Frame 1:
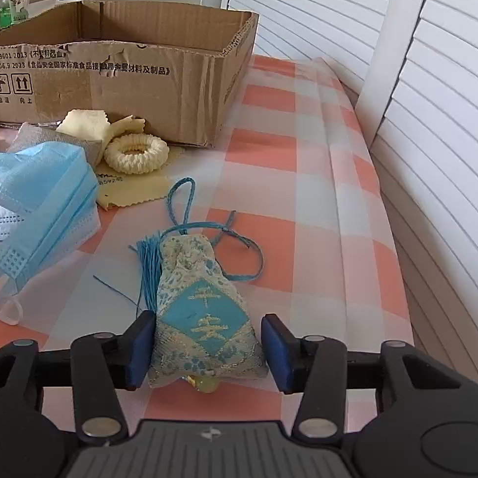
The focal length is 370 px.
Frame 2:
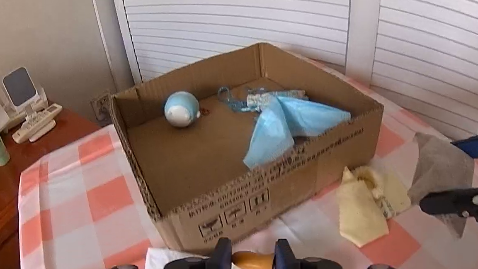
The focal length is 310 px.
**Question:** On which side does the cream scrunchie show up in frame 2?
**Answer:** right

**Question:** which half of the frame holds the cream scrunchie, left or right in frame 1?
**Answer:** left

